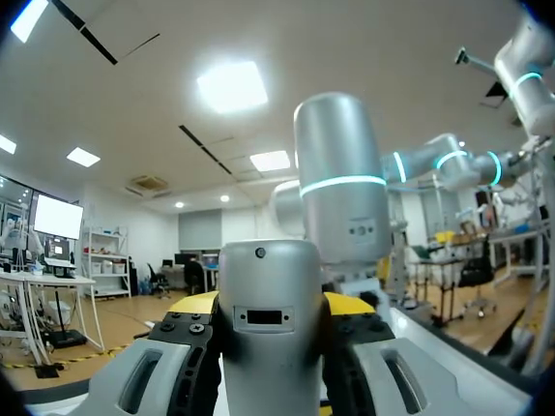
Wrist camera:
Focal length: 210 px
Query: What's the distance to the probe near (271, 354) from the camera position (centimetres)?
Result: 7cm
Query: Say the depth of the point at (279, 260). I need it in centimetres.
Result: 8cm
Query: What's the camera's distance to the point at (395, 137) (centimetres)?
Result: 279cm
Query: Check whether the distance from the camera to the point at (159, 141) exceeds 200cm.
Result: yes
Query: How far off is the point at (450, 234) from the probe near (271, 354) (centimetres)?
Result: 483cm
